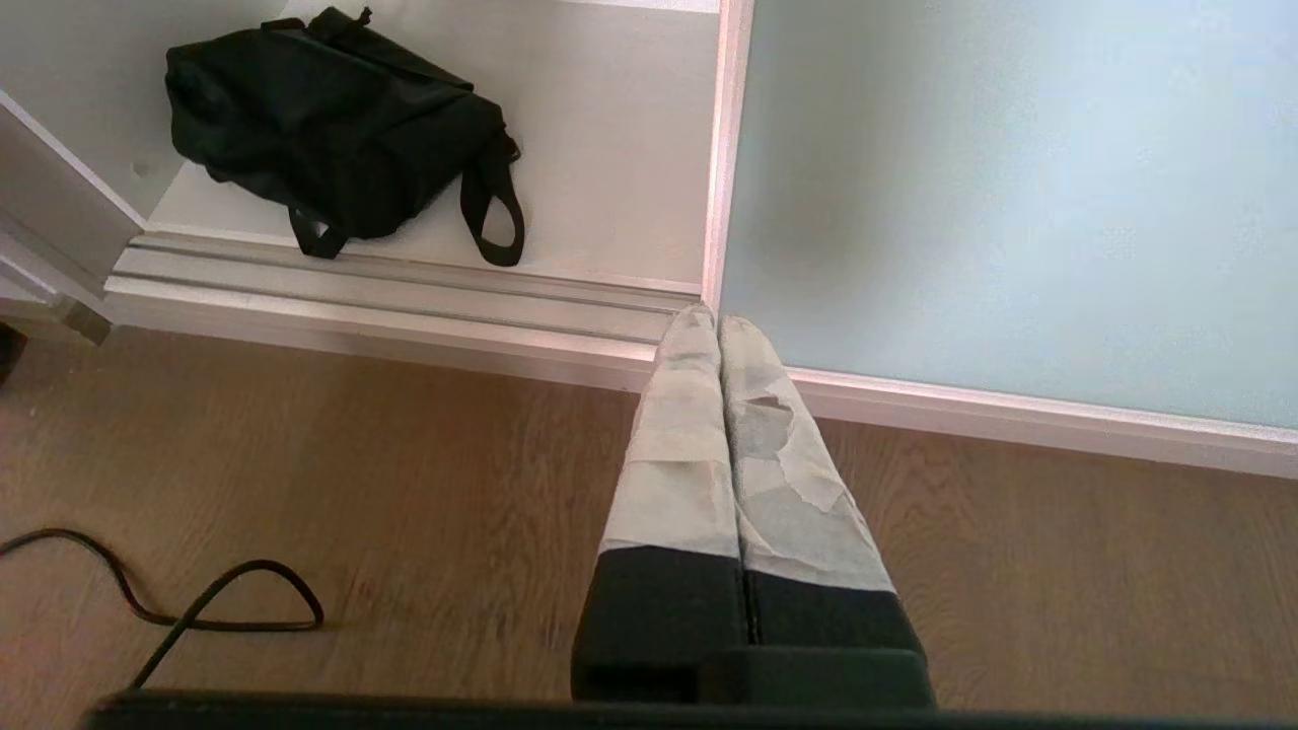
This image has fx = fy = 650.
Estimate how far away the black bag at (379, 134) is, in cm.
75.2
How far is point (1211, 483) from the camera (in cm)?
73.7
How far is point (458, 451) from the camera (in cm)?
75.1
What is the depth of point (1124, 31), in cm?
33.5
